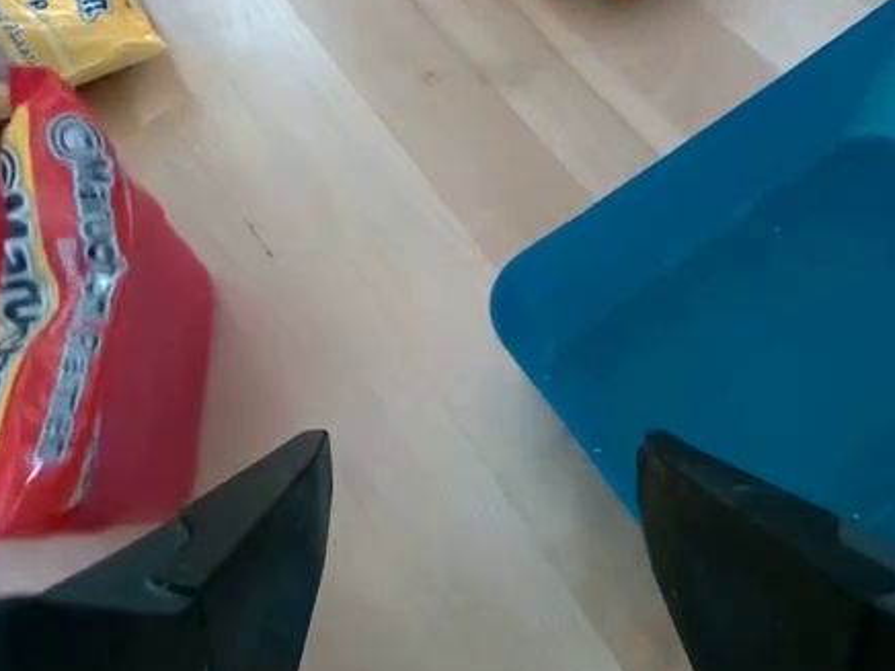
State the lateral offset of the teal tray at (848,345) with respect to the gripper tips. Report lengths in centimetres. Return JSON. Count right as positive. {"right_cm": 13.3}
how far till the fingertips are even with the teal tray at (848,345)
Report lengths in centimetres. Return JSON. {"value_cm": 12.0}
